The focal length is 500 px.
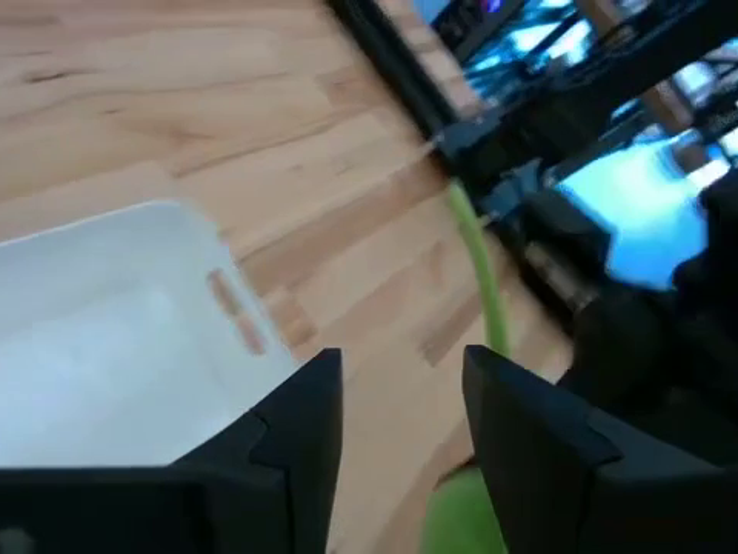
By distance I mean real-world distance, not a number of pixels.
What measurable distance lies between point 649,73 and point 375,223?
289 millimetres

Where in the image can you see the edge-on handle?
(483, 293)

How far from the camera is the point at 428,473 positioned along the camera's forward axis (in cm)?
40.9

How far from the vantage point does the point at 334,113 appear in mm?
545

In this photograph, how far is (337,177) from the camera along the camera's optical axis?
50.1 centimetres

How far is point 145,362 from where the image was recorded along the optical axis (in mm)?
304

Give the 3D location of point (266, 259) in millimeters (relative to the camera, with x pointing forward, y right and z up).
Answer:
(398, -82, 14)

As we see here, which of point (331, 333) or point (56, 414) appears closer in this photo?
point (56, 414)

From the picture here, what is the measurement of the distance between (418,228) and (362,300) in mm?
139

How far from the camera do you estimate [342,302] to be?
431 mm

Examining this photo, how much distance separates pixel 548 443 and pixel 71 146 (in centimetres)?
37.0

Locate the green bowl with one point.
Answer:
(458, 508)

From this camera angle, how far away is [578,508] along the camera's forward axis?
0.203ft

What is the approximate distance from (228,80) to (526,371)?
1.484 feet

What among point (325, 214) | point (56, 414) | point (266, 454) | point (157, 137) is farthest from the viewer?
point (325, 214)

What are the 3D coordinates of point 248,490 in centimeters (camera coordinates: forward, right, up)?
(4.5, -1.1, -1.9)

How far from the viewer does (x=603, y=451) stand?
0.062 m

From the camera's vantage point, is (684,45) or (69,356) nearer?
(69,356)

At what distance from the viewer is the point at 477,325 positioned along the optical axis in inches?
21.18
